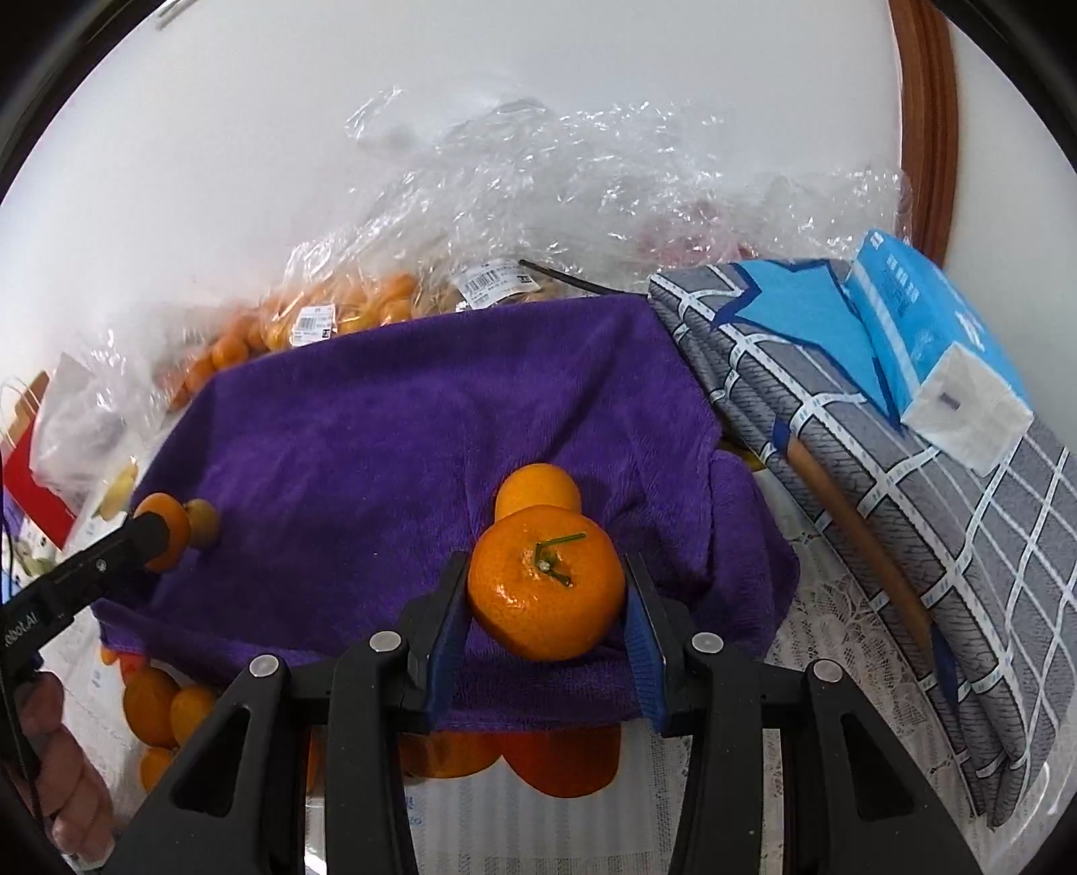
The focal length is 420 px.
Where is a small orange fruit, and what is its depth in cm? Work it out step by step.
Position in the image: (539, 490)
Edges: (496, 496), (577, 486)
Size in the image = √((577 - 496)² + (496 - 486)²) = 82 px
Actual size ≈ 2.9 cm
Distance from the camera = focal length · actual size / size in the image = 420 · 2.9 / 82 = 14.9 cm
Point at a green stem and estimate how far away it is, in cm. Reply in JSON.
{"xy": [544, 565], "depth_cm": 9.7}
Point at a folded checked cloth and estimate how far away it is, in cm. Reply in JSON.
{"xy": [896, 539], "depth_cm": 10.2}
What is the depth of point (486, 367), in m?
0.237
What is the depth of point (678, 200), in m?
0.284
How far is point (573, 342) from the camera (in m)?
0.223
